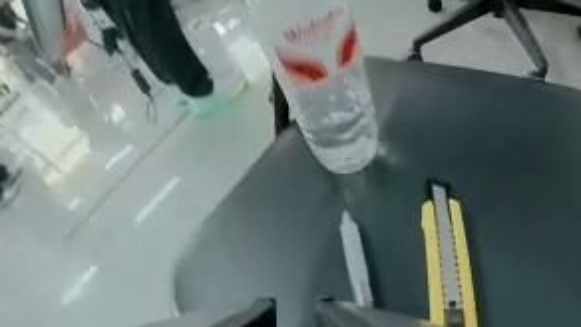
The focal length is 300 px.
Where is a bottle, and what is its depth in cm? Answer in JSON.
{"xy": [323, 80], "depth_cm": 19.2}
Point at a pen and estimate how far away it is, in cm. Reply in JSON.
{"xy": [353, 258], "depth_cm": 20.9}
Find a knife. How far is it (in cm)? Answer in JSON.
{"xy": [446, 258], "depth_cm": 18.5}
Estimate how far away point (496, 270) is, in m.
0.173
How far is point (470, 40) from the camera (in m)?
0.966
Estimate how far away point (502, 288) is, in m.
0.164
